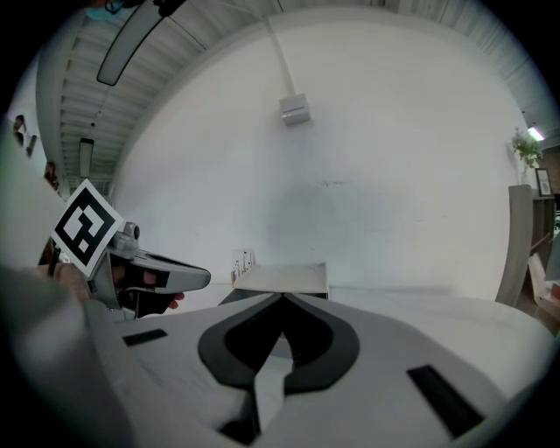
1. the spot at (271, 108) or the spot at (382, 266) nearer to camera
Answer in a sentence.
Comparing the spot at (271, 108) and the spot at (382, 266), the smaller distance from the camera belongs to the spot at (382, 266).
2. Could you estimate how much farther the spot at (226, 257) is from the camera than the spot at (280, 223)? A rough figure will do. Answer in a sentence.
The depth of the spot at (226, 257) exceeds that of the spot at (280, 223) by 0.08m.
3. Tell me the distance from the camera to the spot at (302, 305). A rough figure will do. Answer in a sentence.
In camera coordinates, the spot at (302, 305) has a depth of 0.08m.
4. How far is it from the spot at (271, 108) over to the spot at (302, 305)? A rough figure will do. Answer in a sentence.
The distance from the spot at (271, 108) to the spot at (302, 305) is 0.56m.
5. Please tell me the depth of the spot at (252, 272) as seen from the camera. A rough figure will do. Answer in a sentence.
The spot at (252, 272) lies at roughly 0.40m from the camera.
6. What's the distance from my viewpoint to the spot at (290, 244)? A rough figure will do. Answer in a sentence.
The spot at (290, 244) lies at roughly 0.41m from the camera.
